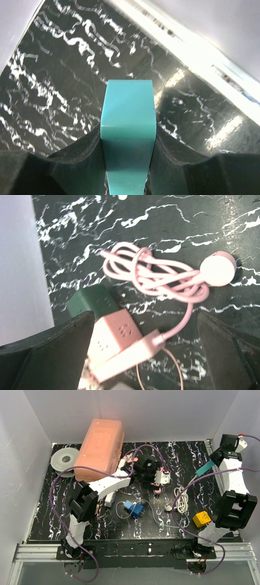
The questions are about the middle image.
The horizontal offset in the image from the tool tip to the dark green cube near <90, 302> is 3 inches left.
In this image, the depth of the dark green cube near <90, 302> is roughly 11 inches.
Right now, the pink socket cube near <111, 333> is 5 inches from the gripper tips.
